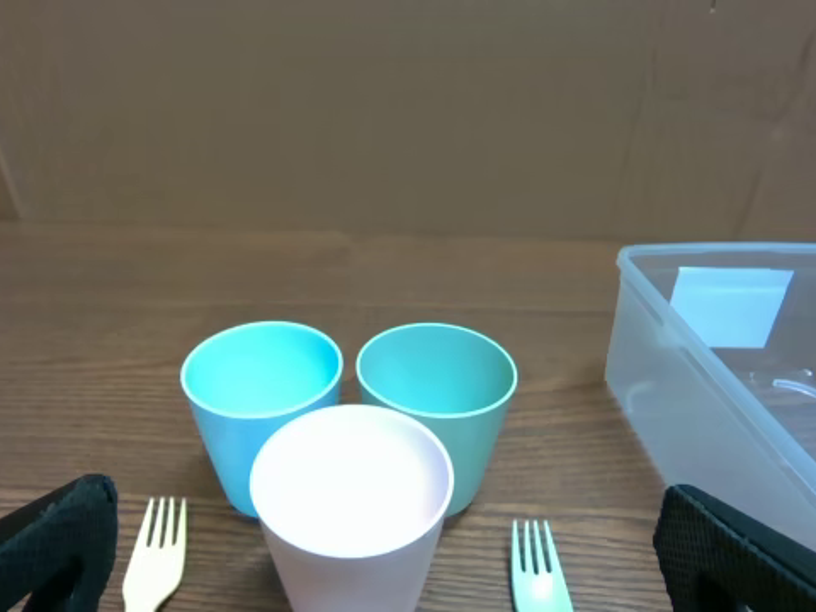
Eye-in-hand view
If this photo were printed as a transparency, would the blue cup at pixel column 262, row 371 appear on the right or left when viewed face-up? left
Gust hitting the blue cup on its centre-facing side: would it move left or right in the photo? left
